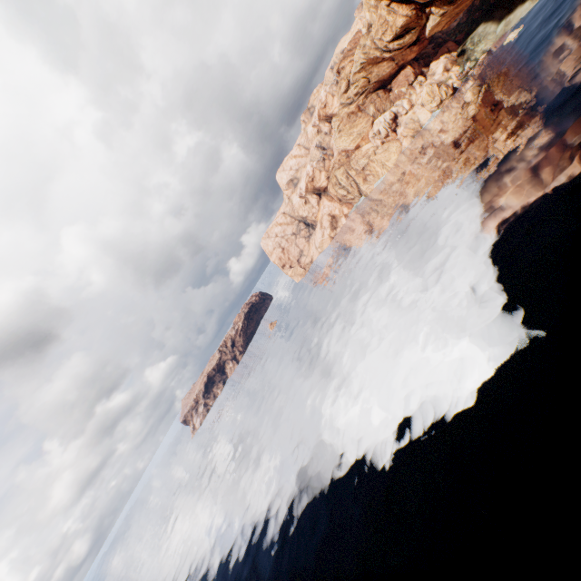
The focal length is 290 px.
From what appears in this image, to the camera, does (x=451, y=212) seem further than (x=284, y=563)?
Yes

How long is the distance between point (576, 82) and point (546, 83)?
8048 mm

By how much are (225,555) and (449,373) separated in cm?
5857

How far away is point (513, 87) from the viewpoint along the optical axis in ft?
193

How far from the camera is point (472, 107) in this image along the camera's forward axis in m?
70.2

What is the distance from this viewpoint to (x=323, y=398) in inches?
2275

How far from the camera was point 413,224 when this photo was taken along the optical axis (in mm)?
65000

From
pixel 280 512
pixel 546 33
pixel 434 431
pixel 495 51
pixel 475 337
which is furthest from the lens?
pixel 495 51

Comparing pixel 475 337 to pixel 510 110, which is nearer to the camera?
pixel 475 337

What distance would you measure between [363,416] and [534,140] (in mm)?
48846

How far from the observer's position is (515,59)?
65375mm

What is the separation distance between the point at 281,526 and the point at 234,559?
1679 cm

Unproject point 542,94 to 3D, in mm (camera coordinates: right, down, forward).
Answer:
(41950, -32578, 48375)

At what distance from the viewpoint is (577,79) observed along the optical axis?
42531 mm

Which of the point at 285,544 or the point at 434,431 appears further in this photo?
the point at 285,544

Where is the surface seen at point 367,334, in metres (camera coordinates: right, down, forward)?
(14.85, 8.52, 56.22)

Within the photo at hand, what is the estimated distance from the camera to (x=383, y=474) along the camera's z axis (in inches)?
1355

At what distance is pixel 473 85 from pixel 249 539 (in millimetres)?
114373

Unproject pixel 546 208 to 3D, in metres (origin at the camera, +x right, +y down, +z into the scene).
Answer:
(30.57, -9.79, 34.62)

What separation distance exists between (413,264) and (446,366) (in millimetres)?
25110

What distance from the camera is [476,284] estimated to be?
1496 inches

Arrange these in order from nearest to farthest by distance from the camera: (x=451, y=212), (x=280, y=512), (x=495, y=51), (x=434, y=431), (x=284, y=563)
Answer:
(x=434, y=431) < (x=284, y=563) < (x=280, y=512) < (x=451, y=212) < (x=495, y=51)

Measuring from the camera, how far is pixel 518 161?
145 ft
